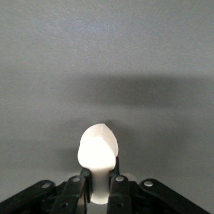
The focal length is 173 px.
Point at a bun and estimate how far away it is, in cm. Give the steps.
Location: (98, 154)
Opposite edges: (77, 159), (115, 167)
Apparent size = √((115 - 77)² + (167 - 159)²) = 39 px
Actual size ≈ 3.1 cm
Distance = focal length · actual size / apparent size = 173 · 3.1 / 39 = 13.8 cm
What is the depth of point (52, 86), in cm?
16.7
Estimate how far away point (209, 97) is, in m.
0.168
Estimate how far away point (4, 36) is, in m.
0.155
